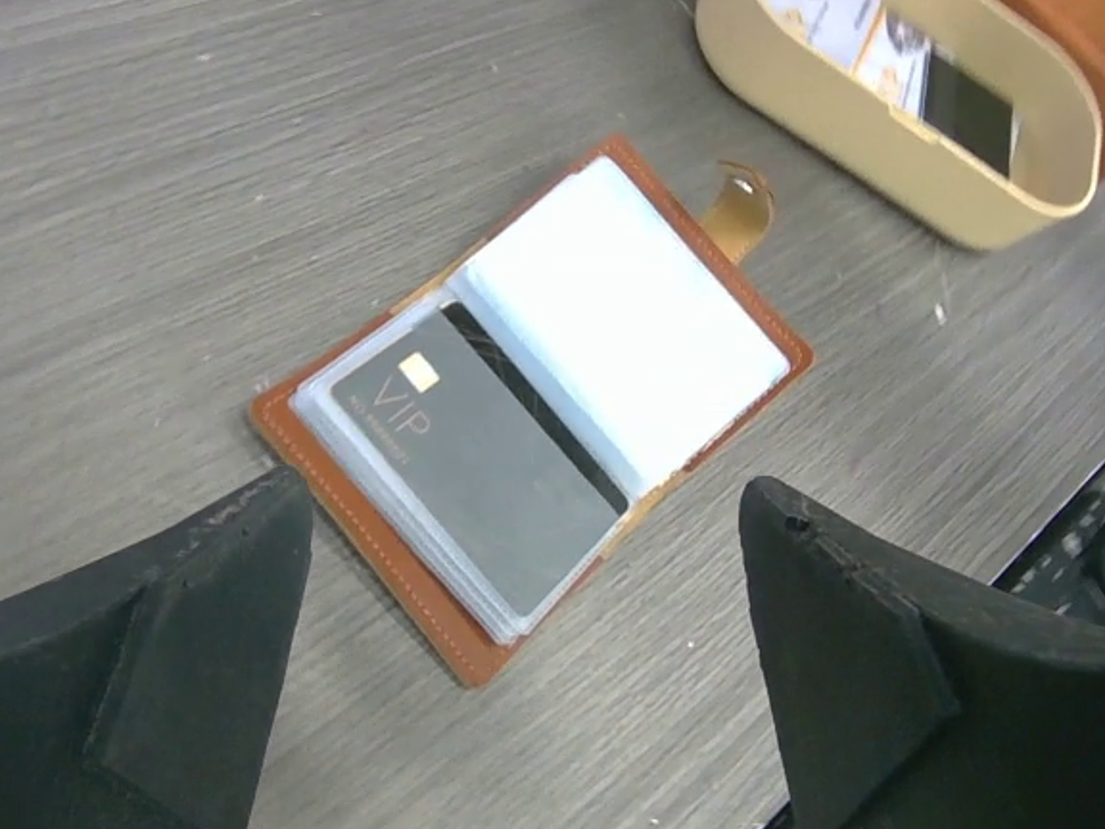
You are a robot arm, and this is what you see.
Query: Give me a length estimate for the dark VIP credit card at pixel (x=488, y=459). In inches, please. Just the number.
Result: 3.4
Query: Tell me the distance between the camera and the brown card holder at pixel (x=731, y=225). In inches, please. Just the number.
Result: 11.1
Query: I want to know how far the dark VIP credit card at pixel (x=488, y=459) is from the camera. In inches, please. Just the number.
Result: 9.7
